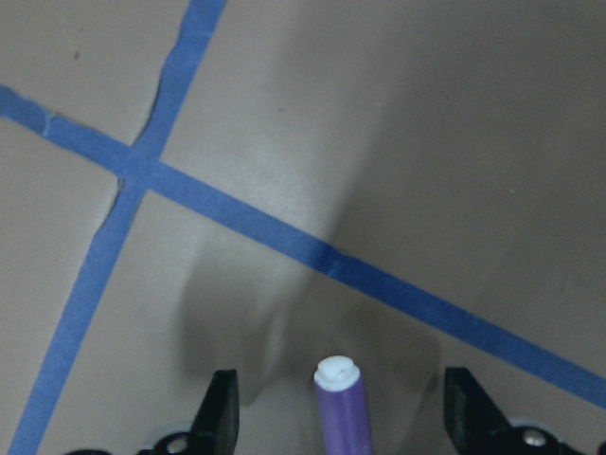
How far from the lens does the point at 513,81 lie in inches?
5.25

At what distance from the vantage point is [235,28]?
133 millimetres

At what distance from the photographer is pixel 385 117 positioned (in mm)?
136

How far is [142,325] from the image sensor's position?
0.152 metres

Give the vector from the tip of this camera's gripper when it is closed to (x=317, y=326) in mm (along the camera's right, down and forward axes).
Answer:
(-8, -24, -10)

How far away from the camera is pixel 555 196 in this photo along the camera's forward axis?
0.140 meters

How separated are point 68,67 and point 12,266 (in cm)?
6.9

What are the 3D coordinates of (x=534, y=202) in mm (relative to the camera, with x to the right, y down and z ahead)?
(73, -9, 140)

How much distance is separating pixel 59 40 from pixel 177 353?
0.108 metres

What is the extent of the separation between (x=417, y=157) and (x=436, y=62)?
0.095ft

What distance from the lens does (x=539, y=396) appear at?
0.501 feet

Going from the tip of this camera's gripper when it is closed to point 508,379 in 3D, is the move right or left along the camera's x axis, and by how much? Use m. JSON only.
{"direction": "right", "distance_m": 0.058}

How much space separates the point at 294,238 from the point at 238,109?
4.5 centimetres

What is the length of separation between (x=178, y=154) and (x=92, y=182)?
0.030 m

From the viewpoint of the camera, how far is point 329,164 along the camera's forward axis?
140mm

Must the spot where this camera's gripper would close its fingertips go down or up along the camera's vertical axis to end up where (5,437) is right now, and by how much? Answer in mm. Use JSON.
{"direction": "down", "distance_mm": 20}

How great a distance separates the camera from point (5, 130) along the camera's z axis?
140mm

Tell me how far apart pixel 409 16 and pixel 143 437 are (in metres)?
0.169

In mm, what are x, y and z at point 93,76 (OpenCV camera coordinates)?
(-66, -48, 136)

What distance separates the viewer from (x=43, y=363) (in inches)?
6.13

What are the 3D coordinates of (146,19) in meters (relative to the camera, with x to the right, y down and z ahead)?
(-0.048, -0.064, 0.133)

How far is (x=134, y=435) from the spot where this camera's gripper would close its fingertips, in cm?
7.7
